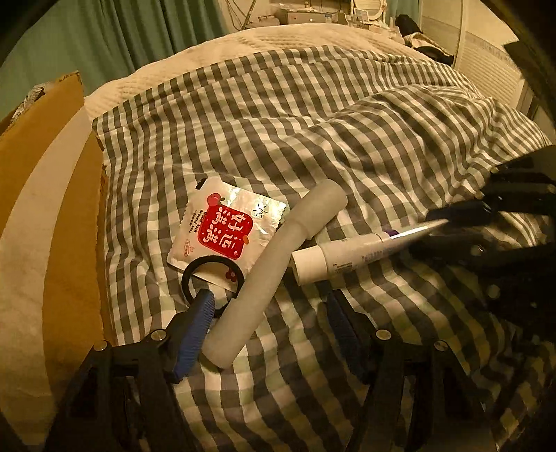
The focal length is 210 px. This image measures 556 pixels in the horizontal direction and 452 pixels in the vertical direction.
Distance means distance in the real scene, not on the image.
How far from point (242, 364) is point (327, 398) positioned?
0.155 feet

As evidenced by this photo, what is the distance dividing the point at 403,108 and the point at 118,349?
0.890 feet

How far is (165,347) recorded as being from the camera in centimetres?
7.0

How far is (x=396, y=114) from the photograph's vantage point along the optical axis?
0.149m

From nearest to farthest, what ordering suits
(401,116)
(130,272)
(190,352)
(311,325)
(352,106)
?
1. (190,352)
2. (311,325)
3. (130,272)
4. (401,116)
5. (352,106)

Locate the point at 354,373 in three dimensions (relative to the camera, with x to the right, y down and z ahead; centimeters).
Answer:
(3.4, 5.3, 6.8)

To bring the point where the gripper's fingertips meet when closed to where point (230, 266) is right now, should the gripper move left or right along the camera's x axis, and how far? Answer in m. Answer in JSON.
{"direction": "left", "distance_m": 0.022}

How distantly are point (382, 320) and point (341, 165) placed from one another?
0.363 ft

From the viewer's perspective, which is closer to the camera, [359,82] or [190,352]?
[190,352]

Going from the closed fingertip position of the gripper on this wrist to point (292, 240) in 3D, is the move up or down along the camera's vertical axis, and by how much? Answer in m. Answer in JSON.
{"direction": "up", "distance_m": 0.034}

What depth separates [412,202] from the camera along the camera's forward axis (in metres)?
0.136

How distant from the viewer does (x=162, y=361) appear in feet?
0.207

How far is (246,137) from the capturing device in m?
0.170

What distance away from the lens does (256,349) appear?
10.6 cm

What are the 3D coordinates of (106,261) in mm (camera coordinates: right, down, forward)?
(-138, 20, 143)

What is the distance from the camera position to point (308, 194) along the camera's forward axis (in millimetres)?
125

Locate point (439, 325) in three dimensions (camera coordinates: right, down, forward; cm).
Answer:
(8.9, 4.6, 7.9)

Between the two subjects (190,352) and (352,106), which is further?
(352,106)

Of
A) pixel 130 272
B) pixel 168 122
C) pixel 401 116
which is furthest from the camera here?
pixel 168 122

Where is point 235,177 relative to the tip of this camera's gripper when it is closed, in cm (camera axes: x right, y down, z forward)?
(-2.5, -8.0, 2.4)

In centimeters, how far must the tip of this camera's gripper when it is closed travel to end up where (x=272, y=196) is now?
6.4

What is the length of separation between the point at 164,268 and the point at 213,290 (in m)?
0.038

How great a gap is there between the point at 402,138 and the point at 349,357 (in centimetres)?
17.0

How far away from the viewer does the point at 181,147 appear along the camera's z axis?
0.598 ft

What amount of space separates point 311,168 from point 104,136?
26.2 cm

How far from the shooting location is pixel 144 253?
13.6 cm

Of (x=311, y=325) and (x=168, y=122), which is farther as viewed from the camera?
(x=168, y=122)
